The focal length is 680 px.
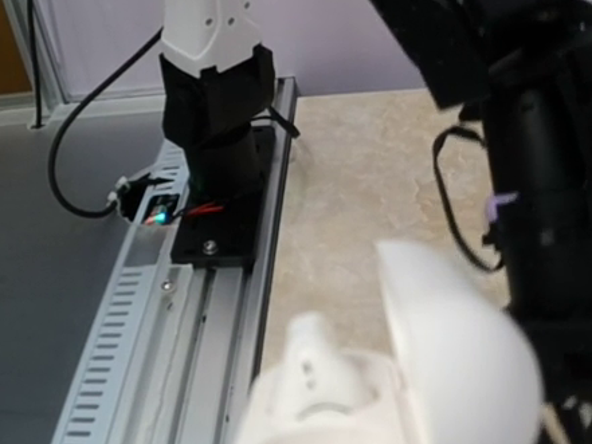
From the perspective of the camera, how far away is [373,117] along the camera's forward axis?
0.698 meters

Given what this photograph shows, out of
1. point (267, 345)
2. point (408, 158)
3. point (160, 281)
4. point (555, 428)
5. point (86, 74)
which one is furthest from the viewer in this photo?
point (86, 74)

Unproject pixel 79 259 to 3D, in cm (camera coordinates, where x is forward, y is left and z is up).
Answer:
(57.7, 18.6, -3.3)

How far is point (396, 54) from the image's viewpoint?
0.766 metres

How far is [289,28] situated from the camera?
0.756 metres

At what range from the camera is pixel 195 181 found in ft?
1.957

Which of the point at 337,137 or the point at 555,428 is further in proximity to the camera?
the point at 337,137

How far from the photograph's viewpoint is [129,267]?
56.1cm

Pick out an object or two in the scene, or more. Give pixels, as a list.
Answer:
- white earbud (317,362)

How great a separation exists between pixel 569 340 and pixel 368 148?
0.399 metres

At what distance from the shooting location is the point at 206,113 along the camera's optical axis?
0.516 meters

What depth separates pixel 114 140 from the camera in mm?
727

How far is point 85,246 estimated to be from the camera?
1.936ft

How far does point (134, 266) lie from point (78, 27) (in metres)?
0.355

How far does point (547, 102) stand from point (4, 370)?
41.8 centimetres

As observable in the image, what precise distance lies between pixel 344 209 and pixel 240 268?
106 mm

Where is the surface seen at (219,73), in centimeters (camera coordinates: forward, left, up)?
(50.0, 5.7, 11.0)

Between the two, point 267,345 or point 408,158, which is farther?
point 408,158
